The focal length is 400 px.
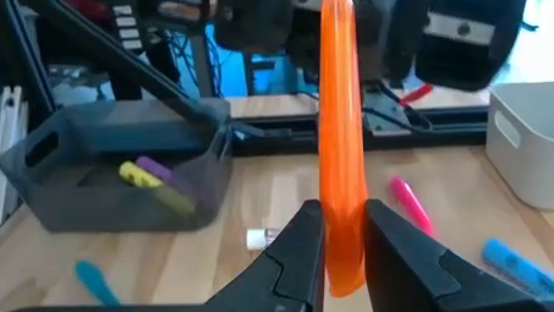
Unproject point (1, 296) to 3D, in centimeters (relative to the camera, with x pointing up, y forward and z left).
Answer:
(-11.6, 34.7, 22.6)

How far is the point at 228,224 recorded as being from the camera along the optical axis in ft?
1.303

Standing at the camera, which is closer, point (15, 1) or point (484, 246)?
point (484, 246)

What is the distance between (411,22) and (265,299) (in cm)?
15.3

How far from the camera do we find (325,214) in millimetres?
102

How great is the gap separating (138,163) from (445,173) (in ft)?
1.141

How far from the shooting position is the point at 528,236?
33.9 centimetres

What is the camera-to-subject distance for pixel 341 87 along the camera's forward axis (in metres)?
0.114

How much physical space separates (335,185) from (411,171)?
0.367 metres

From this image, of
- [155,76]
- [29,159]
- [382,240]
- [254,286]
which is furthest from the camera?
[155,76]

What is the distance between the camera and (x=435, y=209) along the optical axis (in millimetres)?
383

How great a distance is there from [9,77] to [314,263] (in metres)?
0.502

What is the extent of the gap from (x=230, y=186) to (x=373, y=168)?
0.165 m

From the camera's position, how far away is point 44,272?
36.7cm

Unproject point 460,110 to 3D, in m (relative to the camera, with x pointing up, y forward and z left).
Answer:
(0.060, 0.506, -0.243)

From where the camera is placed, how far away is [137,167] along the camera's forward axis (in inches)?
18.43

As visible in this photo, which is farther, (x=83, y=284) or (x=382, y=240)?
(x=83, y=284)

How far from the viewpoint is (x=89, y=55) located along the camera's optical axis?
0.444 meters

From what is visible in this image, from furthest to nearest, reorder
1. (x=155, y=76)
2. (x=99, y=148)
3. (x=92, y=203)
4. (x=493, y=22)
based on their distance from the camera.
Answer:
(x=99, y=148), (x=155, y=76), (x=92, y=203), (x=493, y=22)

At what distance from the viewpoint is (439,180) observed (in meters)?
0.424

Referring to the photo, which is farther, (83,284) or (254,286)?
(83,284)

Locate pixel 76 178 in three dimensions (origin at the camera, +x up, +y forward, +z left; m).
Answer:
(-0.025, 0.481, 0.230)

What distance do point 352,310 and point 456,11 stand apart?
220 millimetres
